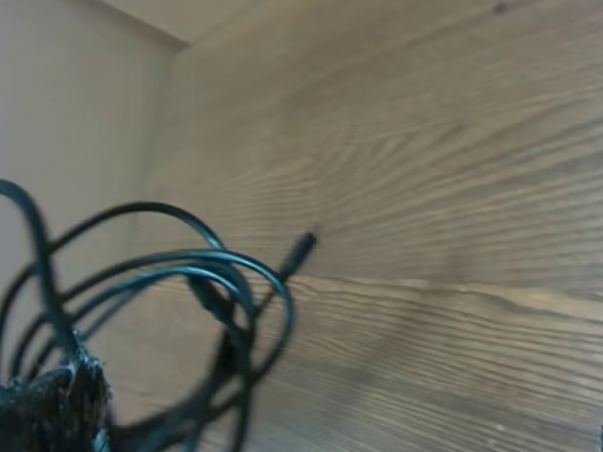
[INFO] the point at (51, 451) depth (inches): 3.3
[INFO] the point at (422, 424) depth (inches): 13.7
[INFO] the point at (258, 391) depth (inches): 20.2
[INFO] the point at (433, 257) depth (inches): 14.5
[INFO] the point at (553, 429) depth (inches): 10.8
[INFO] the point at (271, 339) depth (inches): 20.2
